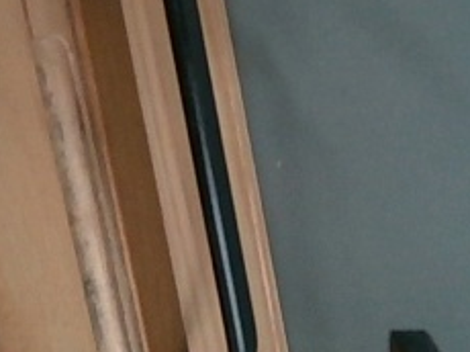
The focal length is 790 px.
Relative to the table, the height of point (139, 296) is 5.6 in.
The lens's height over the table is 14.2 in.
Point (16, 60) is 7.1 in above the table.
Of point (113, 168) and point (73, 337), point (113, 168) is lower.
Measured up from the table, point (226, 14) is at 0.0 in.
